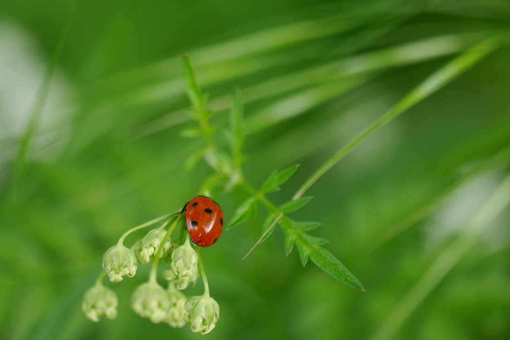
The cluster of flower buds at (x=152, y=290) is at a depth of 8.9 cm.
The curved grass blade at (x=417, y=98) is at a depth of 10.5 cm.
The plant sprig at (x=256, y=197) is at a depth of 8.8 cm.
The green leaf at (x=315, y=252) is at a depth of 7.8 cm.
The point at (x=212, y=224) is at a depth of 8.5 cm.
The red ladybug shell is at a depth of 8.5 cm.
